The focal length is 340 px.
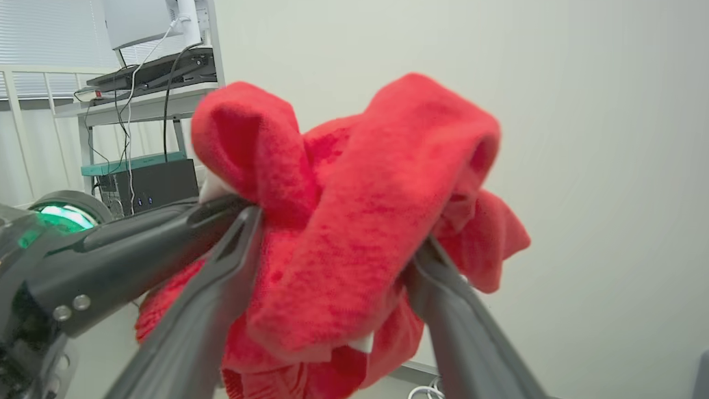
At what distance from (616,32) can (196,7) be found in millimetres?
1101

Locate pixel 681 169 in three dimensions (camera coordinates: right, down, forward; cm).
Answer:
(48.6, -4.5, 50.4)

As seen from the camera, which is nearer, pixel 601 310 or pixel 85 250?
pixel 85 250

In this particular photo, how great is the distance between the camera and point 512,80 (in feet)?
1.86

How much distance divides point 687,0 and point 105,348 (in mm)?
1513

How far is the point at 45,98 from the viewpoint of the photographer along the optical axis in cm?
173.6

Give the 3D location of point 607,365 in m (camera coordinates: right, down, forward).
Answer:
(0.461, 0.302, 0.615)

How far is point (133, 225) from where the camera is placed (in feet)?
0.38

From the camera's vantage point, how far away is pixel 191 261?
0.379ft

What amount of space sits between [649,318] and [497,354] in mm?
713

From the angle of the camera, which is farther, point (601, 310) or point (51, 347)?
point (601, 310)

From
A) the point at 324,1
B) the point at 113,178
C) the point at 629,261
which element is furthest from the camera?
the point at 113,178

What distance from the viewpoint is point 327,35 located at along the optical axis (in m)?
0.69

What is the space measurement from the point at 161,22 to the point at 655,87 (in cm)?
132.8

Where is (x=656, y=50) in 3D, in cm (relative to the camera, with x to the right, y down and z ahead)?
(43.2, -21.3, 48.3)

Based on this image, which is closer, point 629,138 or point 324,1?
point 629,138

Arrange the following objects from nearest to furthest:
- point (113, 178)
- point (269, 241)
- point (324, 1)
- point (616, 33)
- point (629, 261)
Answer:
point (269, 241)
point (616, 33)
point (629, 261)
point (324, 1)
point (113, 178)

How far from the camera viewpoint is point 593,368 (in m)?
0.63

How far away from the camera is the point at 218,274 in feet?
0.25

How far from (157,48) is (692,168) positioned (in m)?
1.44

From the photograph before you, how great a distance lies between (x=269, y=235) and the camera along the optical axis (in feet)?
0.32

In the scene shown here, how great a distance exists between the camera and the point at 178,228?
0.11 meters

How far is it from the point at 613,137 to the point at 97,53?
8.187 feet
